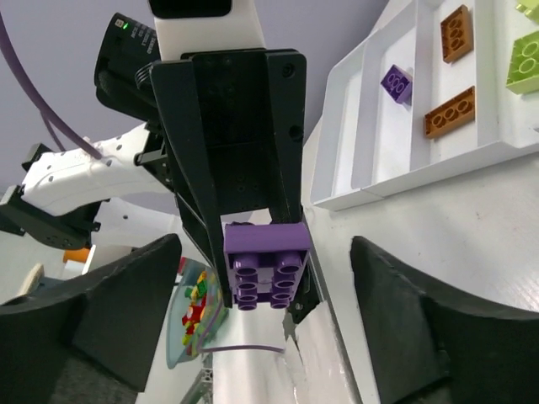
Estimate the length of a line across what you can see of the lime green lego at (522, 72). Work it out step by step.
Actual size ~ 5.2 cm
Opposite edges: (522, 36), (522, 94)
Size in pixels = 94 - 36 = 58 px
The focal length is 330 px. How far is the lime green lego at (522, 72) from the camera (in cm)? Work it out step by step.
Depth = focal length * actual size / size in pixels = 330 * 5.2 / 58 = 29.6 cm
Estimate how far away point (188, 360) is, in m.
0.97
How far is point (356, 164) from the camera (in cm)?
47.3
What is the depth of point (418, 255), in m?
0.37
